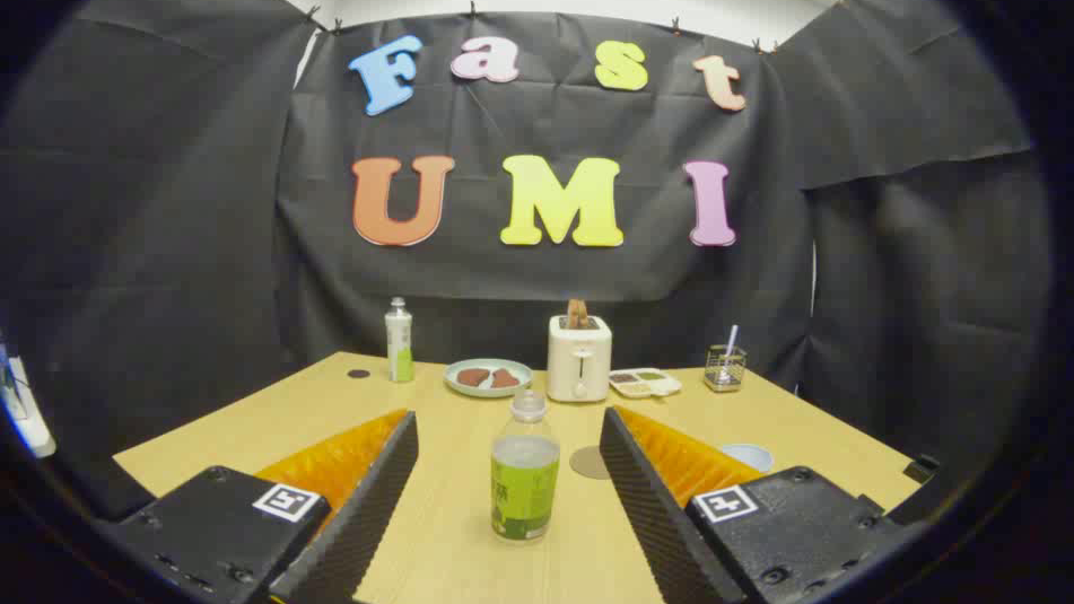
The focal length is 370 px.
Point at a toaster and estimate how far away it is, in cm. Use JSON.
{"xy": [579, 358], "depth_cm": 68.2}
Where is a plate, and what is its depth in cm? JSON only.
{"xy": [488, 377], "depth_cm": 80.7}
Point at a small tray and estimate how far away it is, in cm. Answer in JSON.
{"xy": [644, 383], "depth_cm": 74.6}
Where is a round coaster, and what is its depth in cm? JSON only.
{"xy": [591, 463], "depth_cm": 44.5}
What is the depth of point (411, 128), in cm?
103.2
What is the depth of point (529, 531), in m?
0.256
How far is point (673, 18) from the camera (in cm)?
104.5
